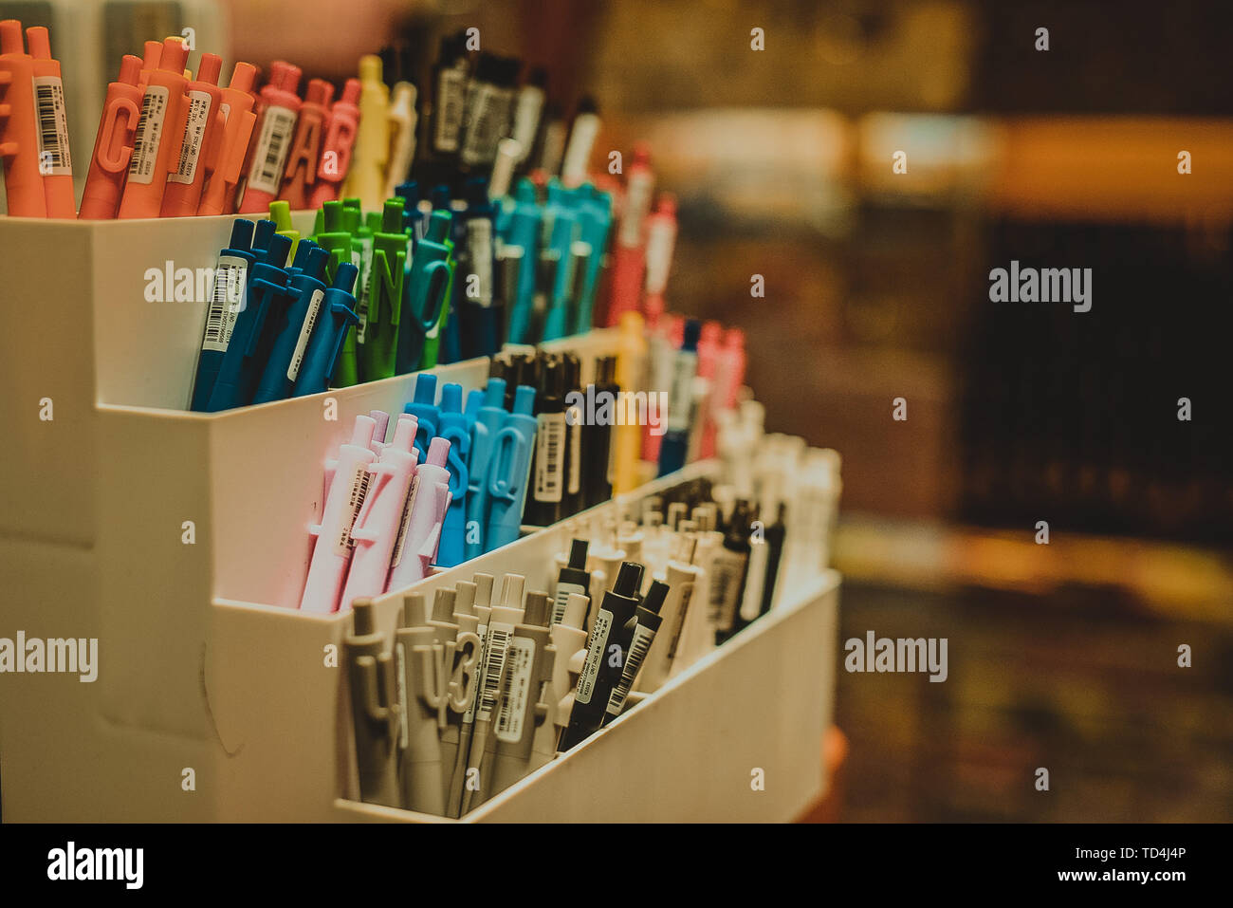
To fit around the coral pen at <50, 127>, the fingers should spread 1 cm.
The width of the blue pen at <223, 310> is 1 cm.
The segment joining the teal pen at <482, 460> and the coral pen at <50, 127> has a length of 21 cm.
